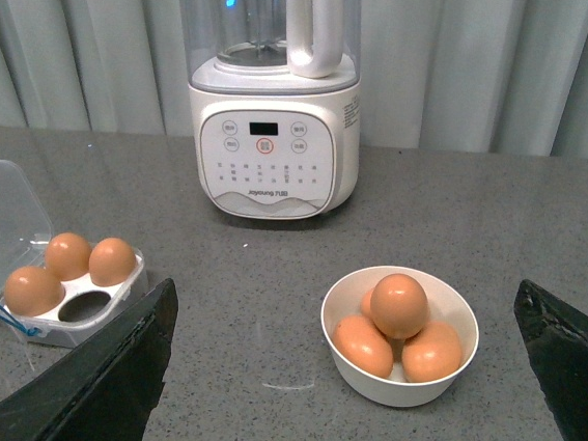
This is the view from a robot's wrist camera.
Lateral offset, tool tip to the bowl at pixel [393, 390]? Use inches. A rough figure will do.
Right: 2 inches
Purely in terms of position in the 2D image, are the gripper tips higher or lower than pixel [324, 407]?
Higher
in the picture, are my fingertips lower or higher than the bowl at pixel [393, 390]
Higher
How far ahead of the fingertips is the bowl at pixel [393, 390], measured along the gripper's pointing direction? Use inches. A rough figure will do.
4 inches
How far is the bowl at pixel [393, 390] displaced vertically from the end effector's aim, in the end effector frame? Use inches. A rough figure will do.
Down: 8 inches
